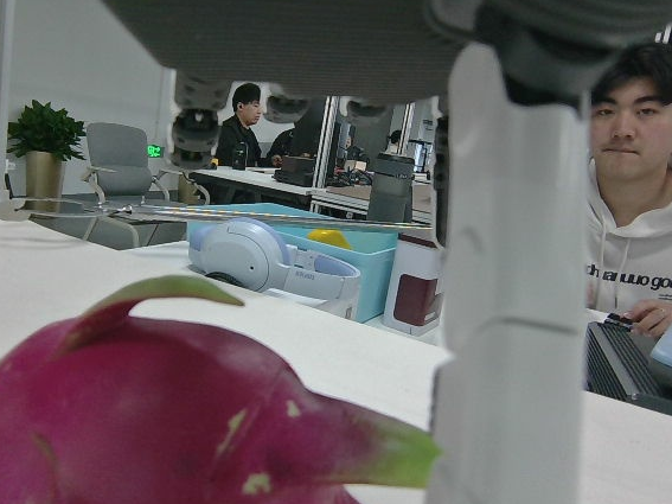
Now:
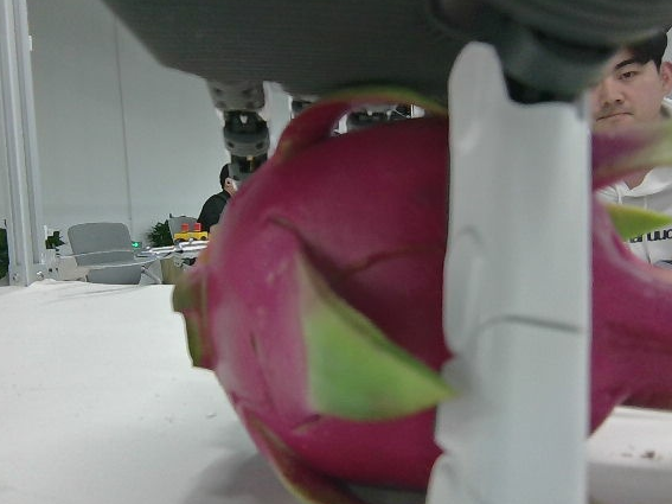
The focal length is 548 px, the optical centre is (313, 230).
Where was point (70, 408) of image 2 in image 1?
out of view
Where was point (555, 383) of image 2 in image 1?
out of view
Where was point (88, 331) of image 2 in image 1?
out of view
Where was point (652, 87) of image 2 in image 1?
[668, 129]
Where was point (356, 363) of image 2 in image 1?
out of view
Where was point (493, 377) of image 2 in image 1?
out of view
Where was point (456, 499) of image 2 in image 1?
out of view
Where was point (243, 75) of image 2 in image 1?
on the gripper
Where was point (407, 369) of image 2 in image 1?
out of view
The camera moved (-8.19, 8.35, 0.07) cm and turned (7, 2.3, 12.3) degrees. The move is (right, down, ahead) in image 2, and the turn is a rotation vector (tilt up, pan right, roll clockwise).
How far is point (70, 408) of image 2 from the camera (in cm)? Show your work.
Same point in image 1: out of view, so can't triangulate
Estimated depth ≈ 23.4 cm
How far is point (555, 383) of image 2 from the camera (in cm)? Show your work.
Same point in image 1: out of view, so can't triangulate
Estimated depth ≈ 6.3 cm
